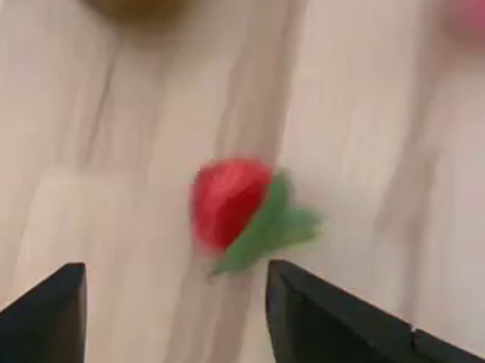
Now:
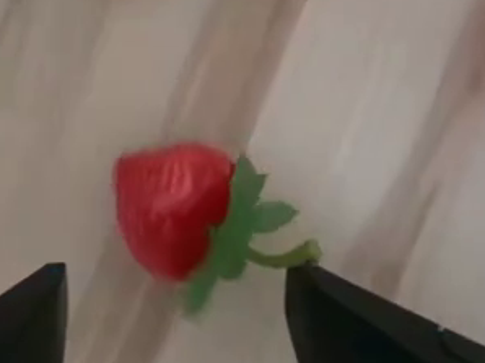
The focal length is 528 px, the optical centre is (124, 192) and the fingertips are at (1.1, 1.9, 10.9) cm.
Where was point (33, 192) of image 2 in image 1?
[131, 233]
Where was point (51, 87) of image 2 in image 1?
[134, 153]
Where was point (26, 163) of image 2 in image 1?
[124, 212]
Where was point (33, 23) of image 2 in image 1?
[116, 116]
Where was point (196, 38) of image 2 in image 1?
[227, 94]
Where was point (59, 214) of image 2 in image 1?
[151, 245]
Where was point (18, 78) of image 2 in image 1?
[111, 152]
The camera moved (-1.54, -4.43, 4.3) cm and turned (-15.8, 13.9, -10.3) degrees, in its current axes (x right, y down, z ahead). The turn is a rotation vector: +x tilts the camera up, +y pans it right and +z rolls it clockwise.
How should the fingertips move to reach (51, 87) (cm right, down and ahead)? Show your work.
Same point in image 1: (134, 153)
Lens distortion: small
With the camera's turn undone = (134, 153) rotated by (15.8, -13.9, 10.3) degrees = (22, -13)
Disparity in y = -13 - 87 = -100 px
Pixels from centre = -13 - 192 = -205 px
Depth = (focal length * move down - pixels from centre * move ahead) / disparity = (528 * (-4.43) - (-205) * 4.3) / (-100) = (-2339.04 - (-881.5)) / (-100) = -1457.54 / (-100) = 14.6 cm
Right of the camera = (x - centre x) * depth / focal length = (51 - 124) * 14.6 / 528 = -2.0 cm
Down from the camera = (y - centre y) * depth / focal length = (87 - 192) * 14.6 / 528 = -2.9 cm
From the fingertips = (right, down, depth) - fingertips = (-2.0, -2.9, 14.6) - (1.1, 1.9, 10.9) = (-3.1, -4.8, 3.7) cm
Would closing now pinch that exact spot? no
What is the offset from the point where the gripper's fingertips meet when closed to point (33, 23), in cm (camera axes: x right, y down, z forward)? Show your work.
Same point in image 1: (116, 116)
Lens distortion: small
With the camera's turn undone = (116, 116) rotated by (15.8, -13.9, 10.3) degrees = (8, -61)
Disparity in y = -61 - 23 = -84 px
Pixels from centre = -61 - 192 = -253 px
Depth = (focal length * move down - pixels from centre * move ahead) / disparity = (528 * (-4.43) - (-253) * 4.3) / (-84) = (-2339.04 - (-1087.9)) / (-84) = -1251.14 / (-84) = 14.9 cm
Right of the camera = (x - centre x) * depth / focal length = (33 - 124) * 14.9 / 528 = -2.6 cm
Down from the camera = (y - centre y) * depth / focal length = (23 - 192) * 14.9 / 528 = -4.8 cm
From the fingertips = (right, down, depth) - fingertips = (-2.6, -4.8, 14.9) - (1.1, 1.9, 10.9) = (-3.7, -6.7, 4.0) cm
Would closing now pinch that exact spot? no
